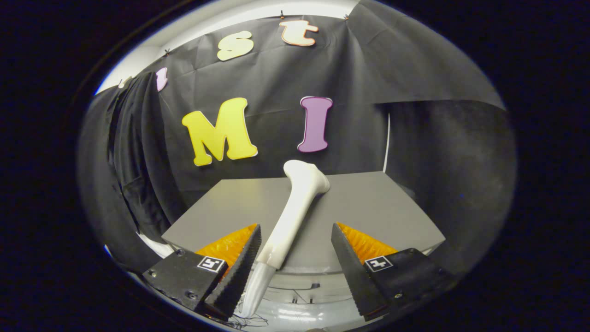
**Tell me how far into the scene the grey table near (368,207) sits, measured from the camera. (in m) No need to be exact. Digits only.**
0.26

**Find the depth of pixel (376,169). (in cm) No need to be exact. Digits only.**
67

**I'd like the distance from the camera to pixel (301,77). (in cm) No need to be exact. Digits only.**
54

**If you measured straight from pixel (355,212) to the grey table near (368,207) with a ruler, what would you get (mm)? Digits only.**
33

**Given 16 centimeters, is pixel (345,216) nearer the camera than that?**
No

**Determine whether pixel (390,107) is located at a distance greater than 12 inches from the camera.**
Yes

